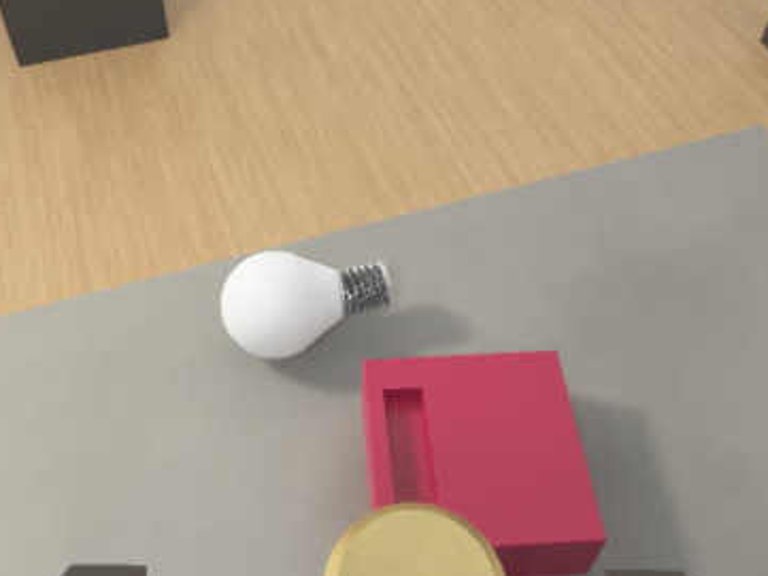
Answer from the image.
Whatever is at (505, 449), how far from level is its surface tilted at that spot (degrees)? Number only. 0
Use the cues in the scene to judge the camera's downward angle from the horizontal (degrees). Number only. 52
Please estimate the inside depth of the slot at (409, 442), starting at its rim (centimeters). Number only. 1.1
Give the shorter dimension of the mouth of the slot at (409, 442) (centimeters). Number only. 1.8
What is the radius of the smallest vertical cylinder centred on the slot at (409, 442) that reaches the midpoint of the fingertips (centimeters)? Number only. 13.4
